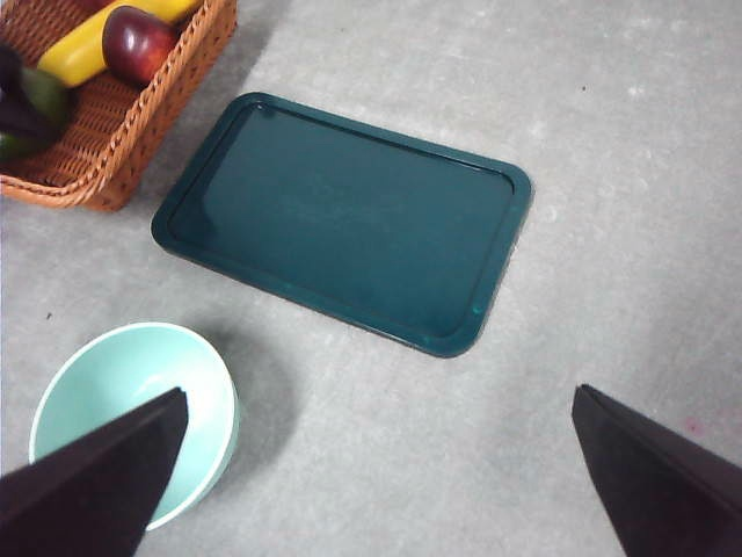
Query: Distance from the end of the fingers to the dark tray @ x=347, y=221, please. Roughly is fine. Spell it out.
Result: two hundred ninety-six millimetres
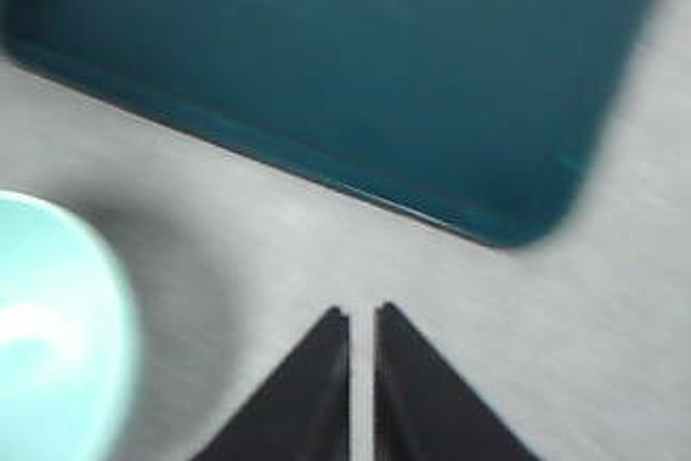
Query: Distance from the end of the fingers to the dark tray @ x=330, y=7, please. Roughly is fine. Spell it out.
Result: two hundred ninety-four millimetres
